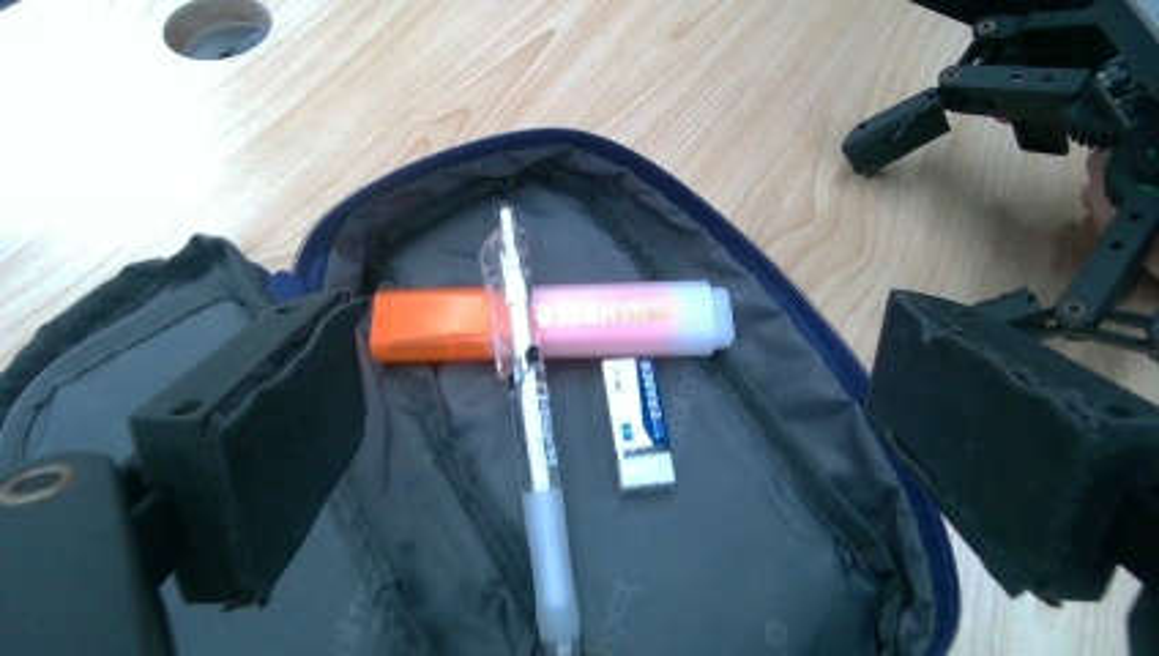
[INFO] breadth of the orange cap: 2.3 cm
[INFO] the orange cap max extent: 4.0 cm
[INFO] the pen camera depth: 19.5 cm
